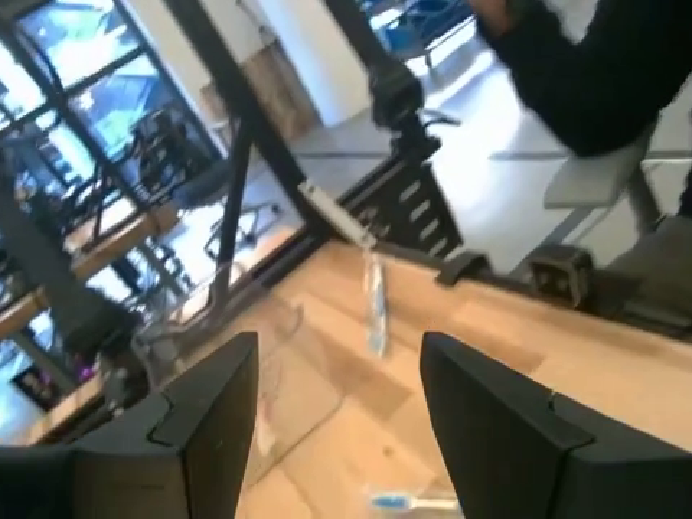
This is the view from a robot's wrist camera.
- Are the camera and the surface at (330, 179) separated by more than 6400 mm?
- no
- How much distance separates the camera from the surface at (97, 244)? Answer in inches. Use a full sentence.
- Along the camera's viewing axis, the surface at (97, 244) is 69.9 in out.
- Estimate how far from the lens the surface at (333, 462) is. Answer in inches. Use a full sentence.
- From the viewpoint of this photo, the surface at (333, 462) is 16.0 in away.
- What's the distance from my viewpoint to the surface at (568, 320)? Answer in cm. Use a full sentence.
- The surface at (568, 320) sits 41.3 cm from the camera.
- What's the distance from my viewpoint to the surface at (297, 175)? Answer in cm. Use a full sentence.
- From where the picture was taken, the surface at (297, 175) is about 72.0 cm away.
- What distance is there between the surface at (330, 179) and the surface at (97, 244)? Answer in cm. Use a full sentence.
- From the surface at (330, 179) to the surface at (97, 244) it is 196.3 cm.
